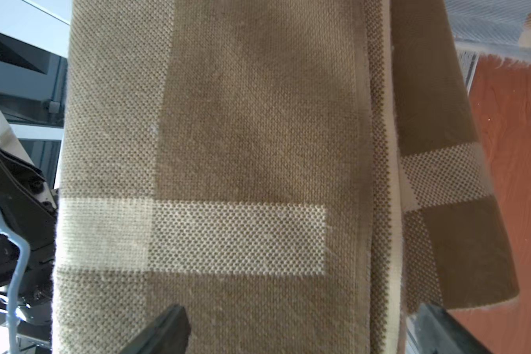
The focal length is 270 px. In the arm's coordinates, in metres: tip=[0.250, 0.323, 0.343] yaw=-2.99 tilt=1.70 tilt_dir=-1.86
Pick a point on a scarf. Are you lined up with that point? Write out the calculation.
Scarf: pixel (246, 141)
Going straight down, the gripper lands: right of the image
Gap right in the image ≈ 0.052 m, after correcting for the viewing angle (in raw pixels, the point is left of the landing spot)
Gap up in the image ≈ 0.021 m
Image right, in the arm's axes = (cos(yaw), sin(yaw)) = (cos(-2.99), sin(-2.99)) = (-0.989, -0.151)
Image up, in the arm's axes = (-sin(yaw), cos(yaw)) = (0.151, -0.989)
Move = gap right × image right + gap up × image up = 0.052 × (-0.989, -0.151) + 0.021 × (0.151, -0.989) = (-0.048, -0.029) m
Target = tip + move = (0.250, 0.323) + (-0.048, -0.029) = (0.202, 0.294) m
Distance to move = √((-0.048)² + (-0.029)²) = 0.056 m
Lined up (within 0.02 m)? 0.056 ≥ 0.02, so no
